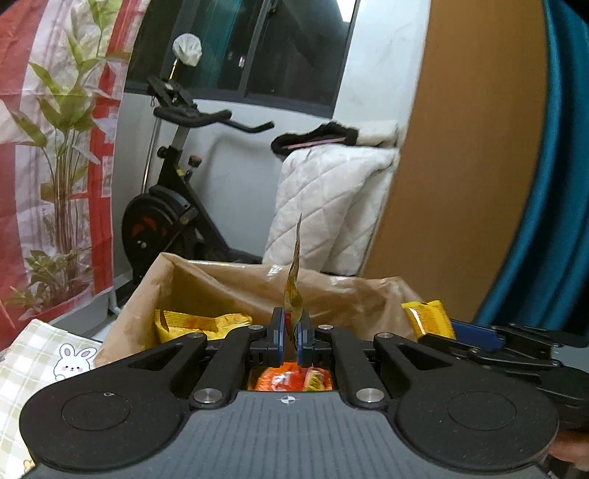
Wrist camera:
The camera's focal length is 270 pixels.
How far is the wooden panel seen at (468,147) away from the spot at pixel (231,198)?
41.1 in.
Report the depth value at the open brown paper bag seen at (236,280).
11.4 in.
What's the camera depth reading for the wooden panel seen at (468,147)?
17.4 in.
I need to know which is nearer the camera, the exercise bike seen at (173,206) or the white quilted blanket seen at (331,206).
The white quilted blanket.
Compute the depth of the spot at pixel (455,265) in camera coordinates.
19.7 in.
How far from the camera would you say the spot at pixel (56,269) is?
25.0 in.
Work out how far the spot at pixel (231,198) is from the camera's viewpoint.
50.2 in.
